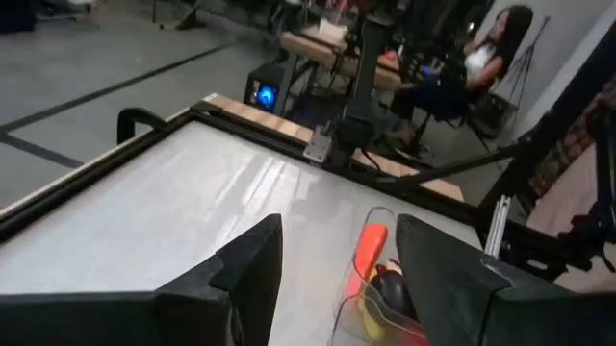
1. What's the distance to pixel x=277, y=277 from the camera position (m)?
0.10 meters
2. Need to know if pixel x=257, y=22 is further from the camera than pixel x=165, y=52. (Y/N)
Y
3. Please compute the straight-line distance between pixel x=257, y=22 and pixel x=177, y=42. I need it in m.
1.45 meters
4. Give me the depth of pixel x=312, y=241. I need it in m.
0.54 meters
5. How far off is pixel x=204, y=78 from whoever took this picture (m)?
3.21 meters
